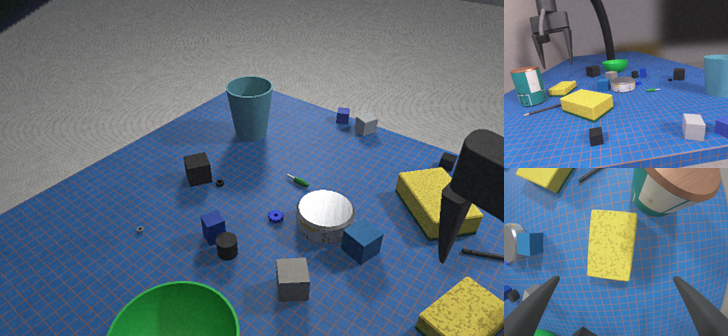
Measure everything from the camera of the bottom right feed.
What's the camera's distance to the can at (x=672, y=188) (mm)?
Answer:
Its depth is about 59 millimeters.
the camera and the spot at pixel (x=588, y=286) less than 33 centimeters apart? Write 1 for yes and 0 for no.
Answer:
1
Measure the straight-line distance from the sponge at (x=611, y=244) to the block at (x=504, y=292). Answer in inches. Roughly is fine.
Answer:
Best guess: 13 inches.
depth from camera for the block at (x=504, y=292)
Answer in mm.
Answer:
It's about 194 millimeters away.
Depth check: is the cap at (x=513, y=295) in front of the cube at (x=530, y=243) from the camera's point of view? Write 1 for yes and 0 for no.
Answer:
0
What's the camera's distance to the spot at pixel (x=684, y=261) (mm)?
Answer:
The spot at pixel (x=684, y=261) sits about 172 millimeters away.
